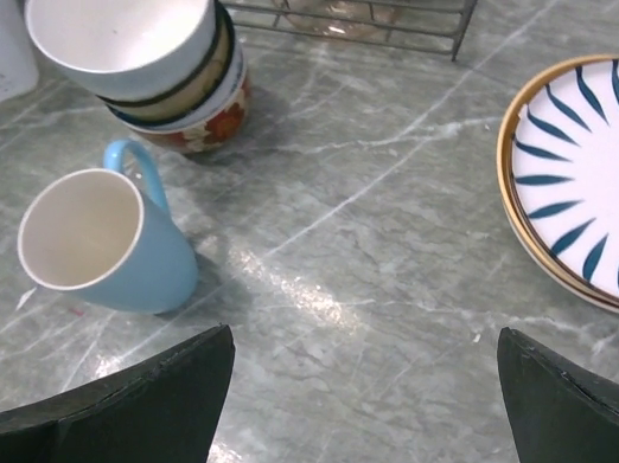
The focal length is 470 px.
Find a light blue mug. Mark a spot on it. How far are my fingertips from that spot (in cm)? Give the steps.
Where the fingertips would meet: pixel (362, 339), depth ≈ 14.9 cm
Light blue mug: pixel (100, 242), depth ≈ 33.7 cm
Ahead = object depth − fingertip depth = 33.7 − 14.9 = 18.8 cm
Right of the fingertips ≈ -19.8 cm
Down from the fingertips ≈ -4.7 cm
Distance = √(ahead² + right² + down²) = √(18.8² + (-19.8)² + (-4.7)²) = 27.7 cm
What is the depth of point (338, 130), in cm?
41.7
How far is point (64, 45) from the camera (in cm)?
31.1
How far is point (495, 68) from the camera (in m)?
0.425
